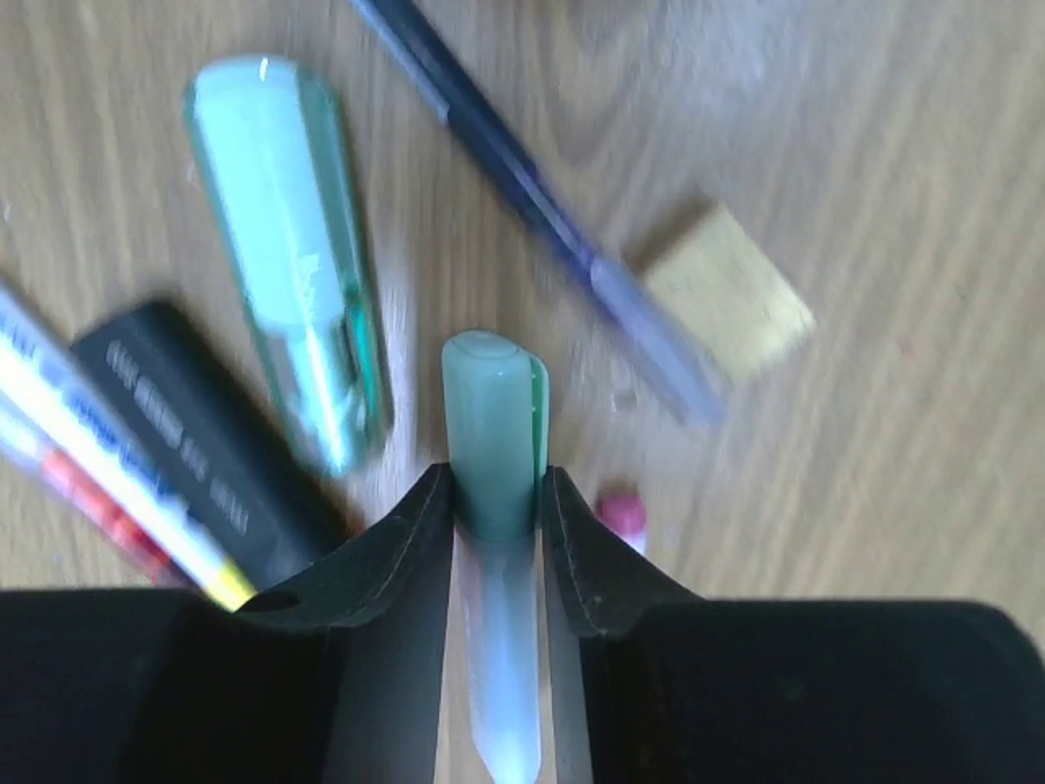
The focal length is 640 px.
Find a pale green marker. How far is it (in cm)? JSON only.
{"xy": [263, 121], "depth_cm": 11.4}
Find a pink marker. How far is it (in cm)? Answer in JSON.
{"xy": [622, 513], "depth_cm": 15.7}
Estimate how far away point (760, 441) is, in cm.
15.7
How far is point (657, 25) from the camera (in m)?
0.122
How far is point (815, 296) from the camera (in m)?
0.143
